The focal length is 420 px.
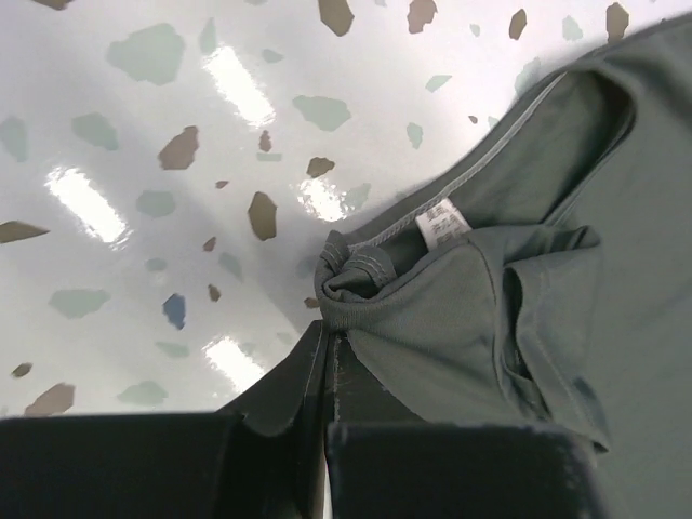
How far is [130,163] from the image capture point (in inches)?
6.54

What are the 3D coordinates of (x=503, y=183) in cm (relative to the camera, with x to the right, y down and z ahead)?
(7.5, -4.0, 21.0)

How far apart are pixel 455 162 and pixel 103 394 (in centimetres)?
19.2

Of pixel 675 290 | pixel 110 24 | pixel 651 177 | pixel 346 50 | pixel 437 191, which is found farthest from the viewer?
pixel 675 290

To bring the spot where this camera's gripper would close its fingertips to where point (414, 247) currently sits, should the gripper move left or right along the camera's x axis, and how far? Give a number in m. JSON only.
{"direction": "right", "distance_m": 0.037}

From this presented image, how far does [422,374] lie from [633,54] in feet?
0.624

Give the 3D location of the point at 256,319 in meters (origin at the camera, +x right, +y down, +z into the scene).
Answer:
(-0.044, 0.026, 0.193)

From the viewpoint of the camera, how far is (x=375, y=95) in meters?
0.187

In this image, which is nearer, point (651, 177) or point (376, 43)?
point (376, 43)

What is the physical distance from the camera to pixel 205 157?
0.173 meters

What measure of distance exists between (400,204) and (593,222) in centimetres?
11.4

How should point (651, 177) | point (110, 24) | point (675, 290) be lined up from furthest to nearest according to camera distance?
1. point (675, 290)
2. point (651, 177)
3. point (110, 24)

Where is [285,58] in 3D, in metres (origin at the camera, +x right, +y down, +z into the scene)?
(-0.028, -0.085, 0.174)

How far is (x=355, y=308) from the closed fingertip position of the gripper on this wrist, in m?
0.017

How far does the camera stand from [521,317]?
208 millimetres

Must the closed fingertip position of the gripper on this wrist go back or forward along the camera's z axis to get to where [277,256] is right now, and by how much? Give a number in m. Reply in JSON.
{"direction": "forward", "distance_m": 0.042}

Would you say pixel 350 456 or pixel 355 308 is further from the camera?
pixel 355 308

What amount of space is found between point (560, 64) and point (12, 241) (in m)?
0.257

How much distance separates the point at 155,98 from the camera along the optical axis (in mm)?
164

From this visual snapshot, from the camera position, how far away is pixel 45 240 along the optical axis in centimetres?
16.3

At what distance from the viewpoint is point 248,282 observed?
18.9 cm

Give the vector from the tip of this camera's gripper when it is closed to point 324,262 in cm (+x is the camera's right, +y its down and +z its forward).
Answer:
(-0.4, -2.5, 2.8)

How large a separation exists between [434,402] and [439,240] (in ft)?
0.250

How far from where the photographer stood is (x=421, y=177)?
0.201 meters

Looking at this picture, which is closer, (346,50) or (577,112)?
(346,50)

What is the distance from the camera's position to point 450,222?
19.8cm

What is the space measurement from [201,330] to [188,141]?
0.266ft
